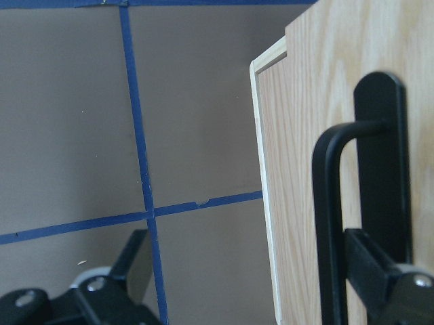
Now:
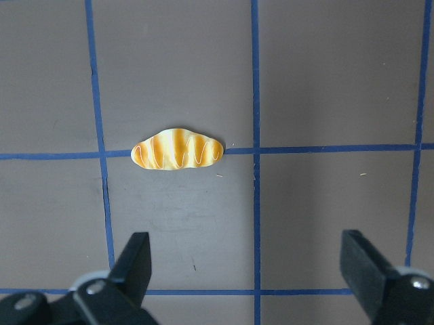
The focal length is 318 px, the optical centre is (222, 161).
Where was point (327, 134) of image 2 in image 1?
[16, 215]
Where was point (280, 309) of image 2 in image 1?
out of view
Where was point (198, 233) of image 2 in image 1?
out of view
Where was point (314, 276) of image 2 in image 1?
out of view
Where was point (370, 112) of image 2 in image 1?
[75, 177]
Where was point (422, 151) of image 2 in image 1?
[156, 218]
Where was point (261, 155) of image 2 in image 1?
out of view
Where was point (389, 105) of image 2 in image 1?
[100, 166]
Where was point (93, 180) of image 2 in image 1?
out of view
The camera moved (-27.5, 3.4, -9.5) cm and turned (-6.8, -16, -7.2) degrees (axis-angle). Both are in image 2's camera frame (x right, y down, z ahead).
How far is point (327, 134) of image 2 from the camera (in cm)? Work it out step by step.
Match in image 1: (16, 215)
Lens distortion: small
Corrected for the turn = (16, 215) rotated by (6.8, 16, 7.2) degrees = (124, 155)
Parallax in x = 124 − 327 = -203 px
Pixels from centre = 124 − 222 = -98 px
Depth = (focal length × move right − pixels from centre × move ahead) ÷ parallax = (318 × (-27.5) − (-98) × (-9.5)) ÷ (-203) = (-8745 − 931) ÷ (-203) = -9676 ÷ (-203) = 47.7 cm
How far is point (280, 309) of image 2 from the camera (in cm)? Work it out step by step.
Match in image 1: out of view, so can't triangulate
Estimated depth ≈ 53.0 cm
